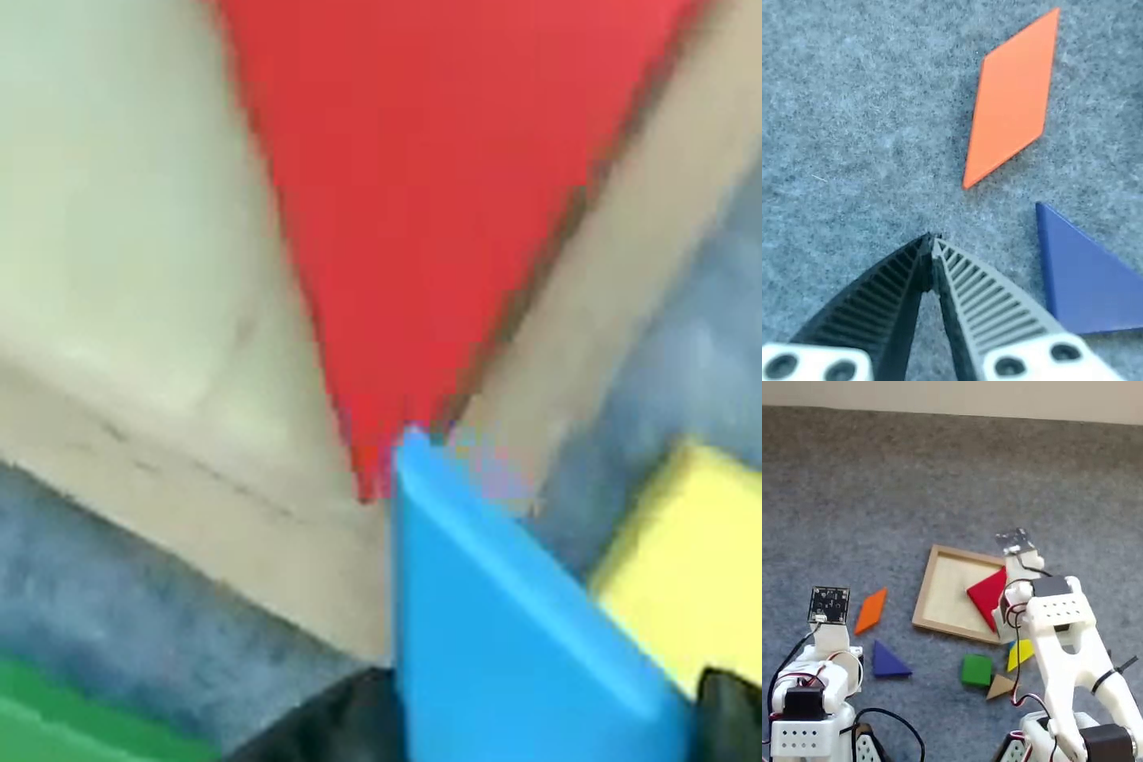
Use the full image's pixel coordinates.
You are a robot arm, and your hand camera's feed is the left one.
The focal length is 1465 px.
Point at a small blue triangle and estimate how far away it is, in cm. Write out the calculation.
Location: (490, 610)
Edge pixels: (399, 697), (679, 693)
Apparent span = √((679 - 399)² + (697 - 693)²) = 280 px
Physical span ≈ 2.2 cm
Distance from the camera = focal length · physical span / apparent span = 1465 · 2.2 / 280 = 11.5 cm
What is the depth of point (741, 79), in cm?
12.6
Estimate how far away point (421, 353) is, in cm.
13.3
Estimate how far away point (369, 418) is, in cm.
13.6
